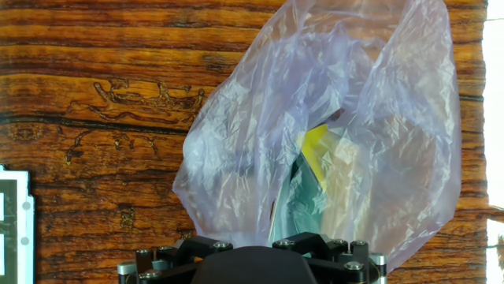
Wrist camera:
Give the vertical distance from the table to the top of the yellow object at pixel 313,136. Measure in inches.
4.3
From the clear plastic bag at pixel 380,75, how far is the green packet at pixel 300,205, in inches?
5.9
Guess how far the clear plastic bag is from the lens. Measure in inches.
13.7
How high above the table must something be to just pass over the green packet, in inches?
4.2
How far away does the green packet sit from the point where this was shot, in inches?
13.8
